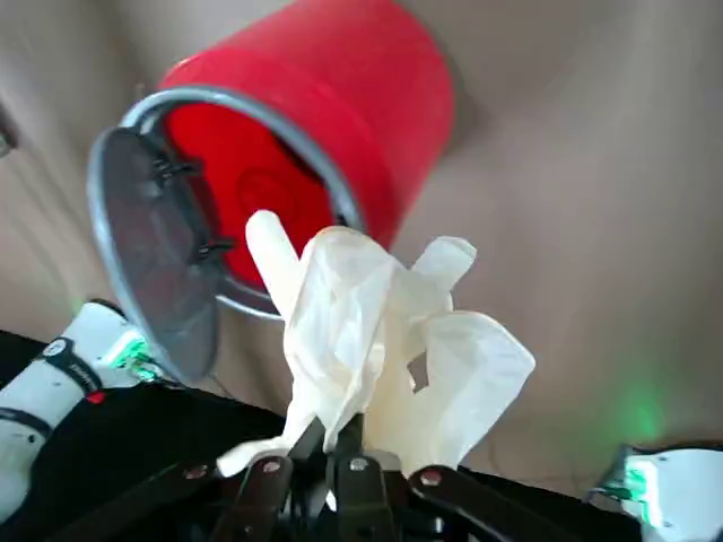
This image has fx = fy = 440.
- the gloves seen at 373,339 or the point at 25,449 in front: gloves seen at 373,339
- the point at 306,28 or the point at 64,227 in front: point at 306,28
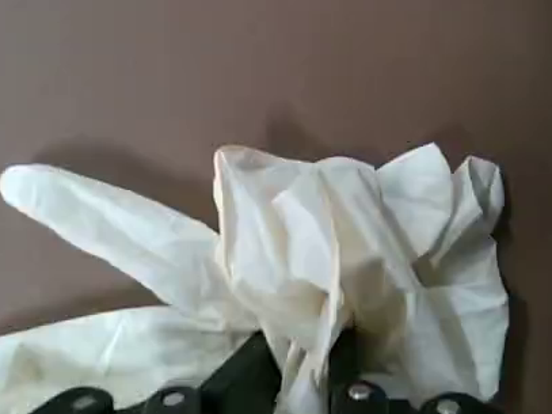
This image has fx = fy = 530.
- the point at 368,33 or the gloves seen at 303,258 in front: gloves seen at 303,258
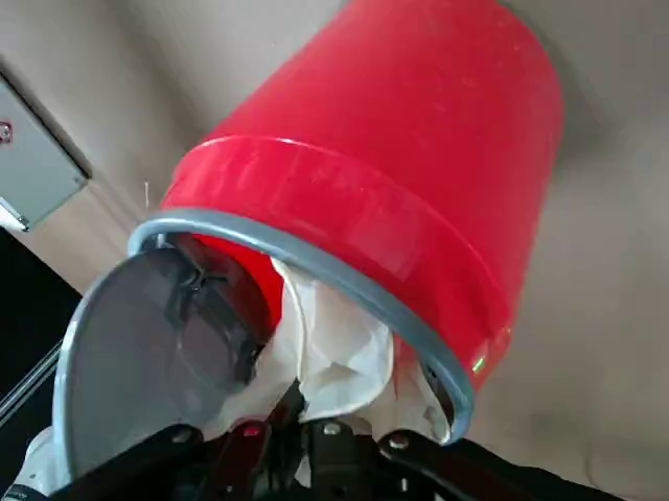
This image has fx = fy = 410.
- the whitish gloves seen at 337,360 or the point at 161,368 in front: whitish gloves seen at 337,360
